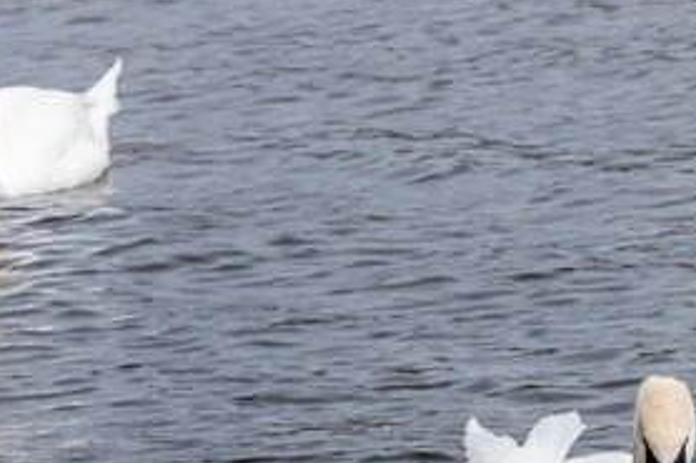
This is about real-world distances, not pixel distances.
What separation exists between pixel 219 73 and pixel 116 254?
160 inches

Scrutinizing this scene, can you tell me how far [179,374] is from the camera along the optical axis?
1461 centimetres

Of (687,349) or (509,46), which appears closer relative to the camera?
(687,349)

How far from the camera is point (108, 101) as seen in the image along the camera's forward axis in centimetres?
2002

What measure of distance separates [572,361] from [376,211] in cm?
321

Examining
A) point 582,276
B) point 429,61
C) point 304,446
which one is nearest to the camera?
point 304,446

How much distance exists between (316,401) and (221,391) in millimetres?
483

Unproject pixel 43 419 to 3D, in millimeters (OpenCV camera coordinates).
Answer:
(-1312, 810, 14033)

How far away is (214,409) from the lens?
1401 centimetres

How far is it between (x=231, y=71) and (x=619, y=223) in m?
4.95

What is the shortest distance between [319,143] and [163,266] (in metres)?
2.56

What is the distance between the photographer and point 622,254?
16182 millimetres

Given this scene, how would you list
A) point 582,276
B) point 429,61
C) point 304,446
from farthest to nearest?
point 429,61
point 582,276
point 304,446

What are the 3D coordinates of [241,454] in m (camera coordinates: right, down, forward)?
(-0.44, 0.91, 13.32)

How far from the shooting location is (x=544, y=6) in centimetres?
2209

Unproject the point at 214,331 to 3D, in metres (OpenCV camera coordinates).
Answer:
(-0.63, 0.47, 15.33)

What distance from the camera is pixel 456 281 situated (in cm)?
1585

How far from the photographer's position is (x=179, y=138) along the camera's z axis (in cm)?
1989

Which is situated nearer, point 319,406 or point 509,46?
point 319,406

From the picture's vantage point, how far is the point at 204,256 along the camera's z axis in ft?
55.1

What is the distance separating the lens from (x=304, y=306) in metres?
15.6

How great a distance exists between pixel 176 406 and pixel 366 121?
5.65 meters

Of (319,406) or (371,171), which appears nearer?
(319,406)
